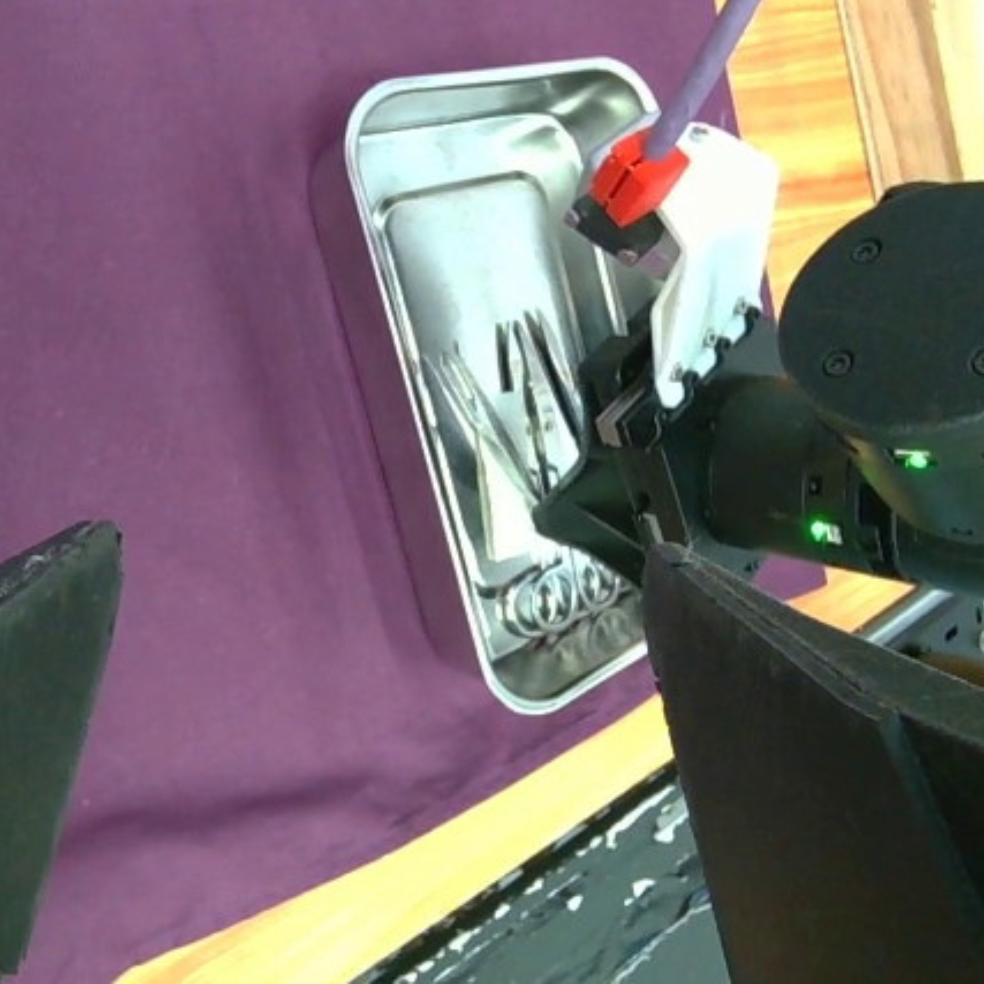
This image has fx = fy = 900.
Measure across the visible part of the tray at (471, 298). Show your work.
Physical span ≈ 22.8 cm
Edges: (481, 71), (489, 689)
Apparent span = √((489 − 481)² + (689 − 71)²) = 618 px
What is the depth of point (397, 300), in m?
0.362
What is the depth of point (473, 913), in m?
0.381
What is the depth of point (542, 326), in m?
0.401
